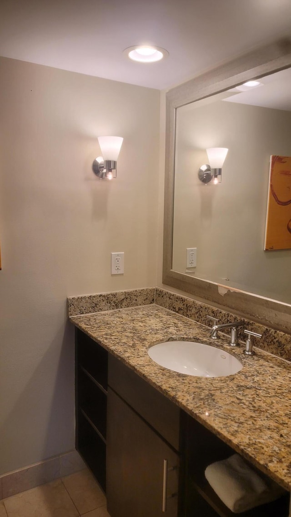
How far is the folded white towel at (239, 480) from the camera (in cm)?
109.5
